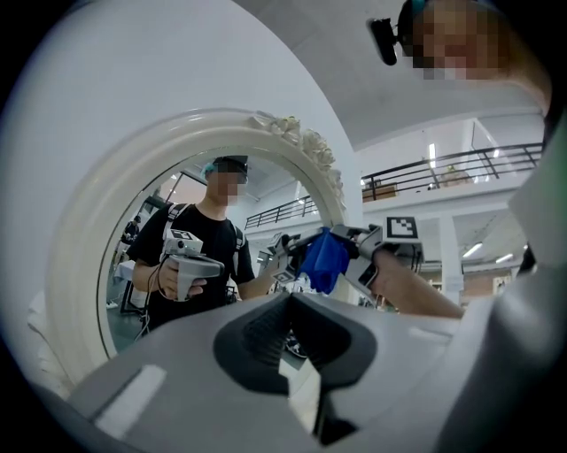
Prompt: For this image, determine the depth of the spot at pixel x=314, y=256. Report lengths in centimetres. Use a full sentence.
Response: The spot at pixel x=314, y=256 appears at a camera distance of 29.8 centimetres.

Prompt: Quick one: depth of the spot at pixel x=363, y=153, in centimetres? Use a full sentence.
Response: In this image, the depth of the spot at pixel x=363, y=153 is roughly 337.3 centimetres.

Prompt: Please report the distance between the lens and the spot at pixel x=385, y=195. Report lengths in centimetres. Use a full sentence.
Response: Measured from the camera, the spot at pixel x=385, y=195 is 245.0 centimetres away.

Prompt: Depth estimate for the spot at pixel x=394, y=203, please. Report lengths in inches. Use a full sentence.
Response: The estimated depth of the spot at pixel x=394, y=203 from the camera is 79.0 inches.

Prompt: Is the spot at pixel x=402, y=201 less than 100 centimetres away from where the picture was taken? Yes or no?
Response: no

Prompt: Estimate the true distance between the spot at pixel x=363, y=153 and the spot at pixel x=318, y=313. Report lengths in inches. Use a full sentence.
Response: The vector from the spot at pixel x=363, y=153 to the spot at pixel x=318, y=313 has a length of 179.7 inches.

